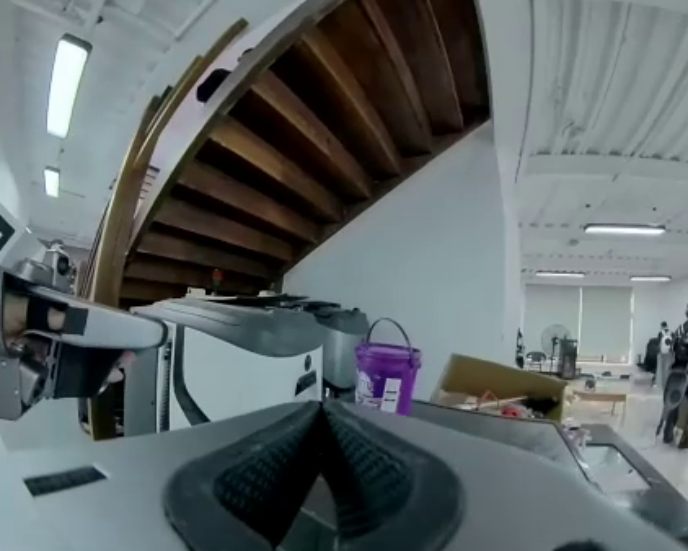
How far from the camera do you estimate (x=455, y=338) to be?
1495 millimetres

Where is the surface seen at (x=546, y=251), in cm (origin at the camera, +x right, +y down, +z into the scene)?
(364.4, -44.2, 373.9)

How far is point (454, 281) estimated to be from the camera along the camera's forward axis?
154.2cm

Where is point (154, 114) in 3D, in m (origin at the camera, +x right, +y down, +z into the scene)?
(-1.214, -1.062, 1.174)

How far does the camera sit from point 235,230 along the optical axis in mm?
1561

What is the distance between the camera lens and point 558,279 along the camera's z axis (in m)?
4.218

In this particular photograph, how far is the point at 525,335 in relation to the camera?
4.685m

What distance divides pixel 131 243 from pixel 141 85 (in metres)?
1.344

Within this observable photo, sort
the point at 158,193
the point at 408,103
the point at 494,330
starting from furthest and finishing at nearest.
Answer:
the point at 494,330, the point at 408,103, the point at 158,193

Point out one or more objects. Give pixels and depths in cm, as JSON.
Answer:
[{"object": "bucket", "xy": [388, 370], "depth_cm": 53.3}]

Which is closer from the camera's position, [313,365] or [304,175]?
[313,365]

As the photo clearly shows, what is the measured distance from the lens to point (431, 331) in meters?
1.566

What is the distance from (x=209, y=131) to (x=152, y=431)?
45.06 inches

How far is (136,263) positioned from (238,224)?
2.489 ft

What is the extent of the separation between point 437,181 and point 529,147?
0.776 metres

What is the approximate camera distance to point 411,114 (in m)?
1.293

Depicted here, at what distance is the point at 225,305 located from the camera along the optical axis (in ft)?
2.334

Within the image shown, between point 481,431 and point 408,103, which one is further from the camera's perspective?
point 408,103
